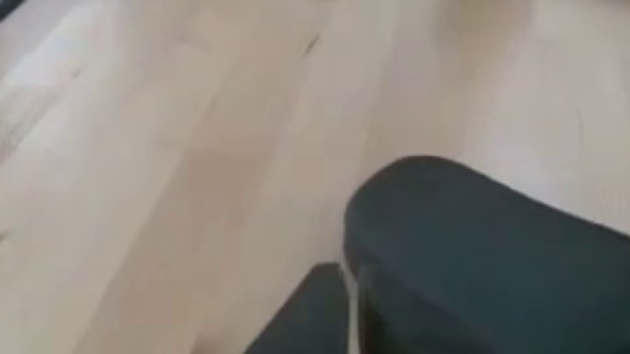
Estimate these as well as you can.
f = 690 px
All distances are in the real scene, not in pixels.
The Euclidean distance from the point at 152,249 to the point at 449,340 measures 25 cm.
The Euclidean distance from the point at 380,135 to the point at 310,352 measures 31 cm.
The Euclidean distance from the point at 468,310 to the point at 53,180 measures 22 cm.
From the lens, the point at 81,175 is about 35 cm away.
